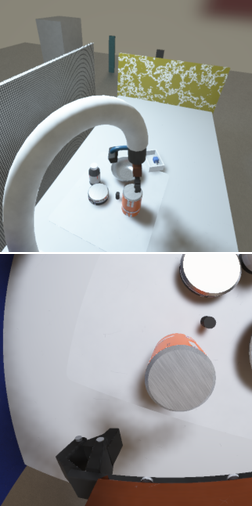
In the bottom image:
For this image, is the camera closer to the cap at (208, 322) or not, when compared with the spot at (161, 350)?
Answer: nope
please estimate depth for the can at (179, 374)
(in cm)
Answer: 17.8 centimetres
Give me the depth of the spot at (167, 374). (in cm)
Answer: 18.1 centimetres
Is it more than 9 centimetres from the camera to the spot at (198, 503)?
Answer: nope
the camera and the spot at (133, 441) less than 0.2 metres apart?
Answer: nope
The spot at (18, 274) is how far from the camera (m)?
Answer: 0.294 metres
